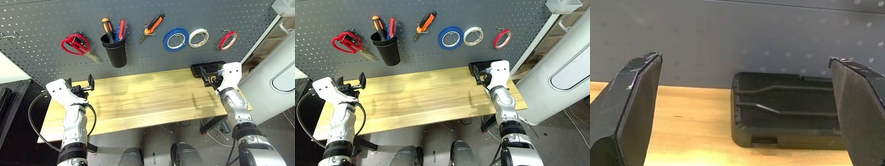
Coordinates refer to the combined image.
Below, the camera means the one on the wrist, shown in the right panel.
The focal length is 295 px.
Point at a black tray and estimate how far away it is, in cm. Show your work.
Position in the image: (786, 109)
Edges: (786, 147), (788, 73)
Size in pixels = sqrt((788 - 786)**2 + (147 - 73)**2) = 74 px
True size ~ 8.5 cm
Distance = focal length * true size / size in pixels = 295 * 8.5 / 74 = 33.9 cm
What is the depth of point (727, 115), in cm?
33.3
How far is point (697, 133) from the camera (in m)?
0.312
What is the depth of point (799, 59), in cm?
33.2
